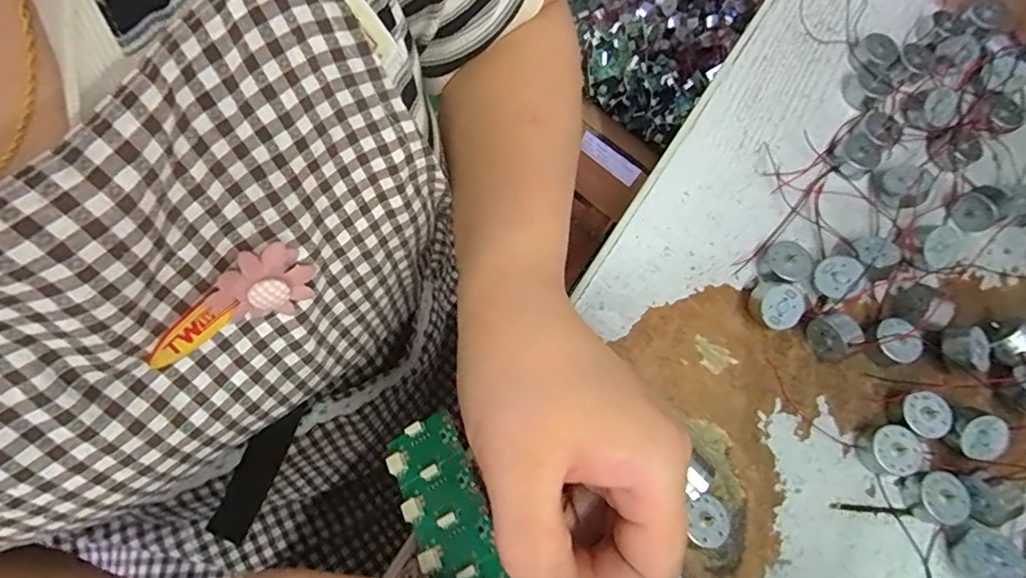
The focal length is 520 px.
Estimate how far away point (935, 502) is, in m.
0.244
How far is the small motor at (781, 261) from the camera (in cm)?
28.4
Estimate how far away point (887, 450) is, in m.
0.246
